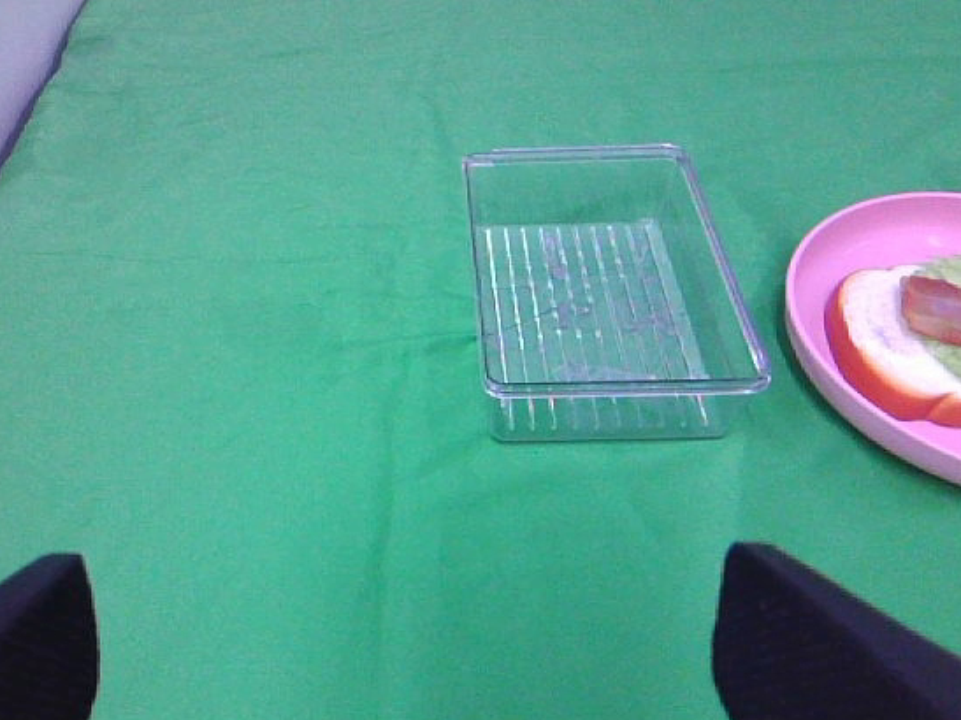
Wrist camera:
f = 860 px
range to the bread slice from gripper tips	40.7 centimeters
